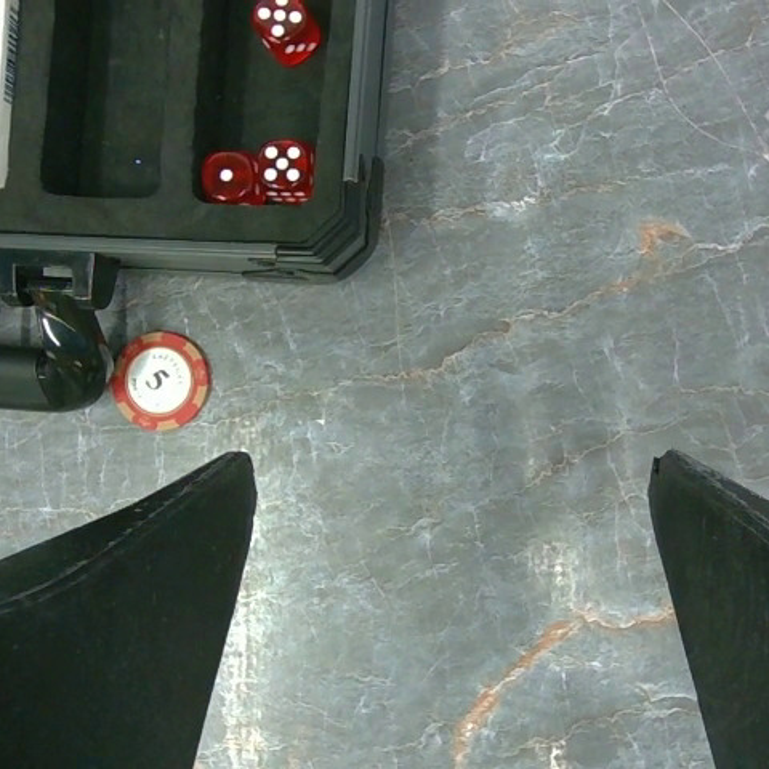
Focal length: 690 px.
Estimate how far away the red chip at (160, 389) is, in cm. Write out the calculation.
Actual span ≈ 3.9 cm
Edges: (160, 332), (160, 430)
Span in pixels = 430 - 332 = 98 px
Distance = focal length * actual span / span in pixels = 690 * 3.9 / 98 = 27.5 cm
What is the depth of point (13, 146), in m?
0.230
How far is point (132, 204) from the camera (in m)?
0.228
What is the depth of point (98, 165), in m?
0.250
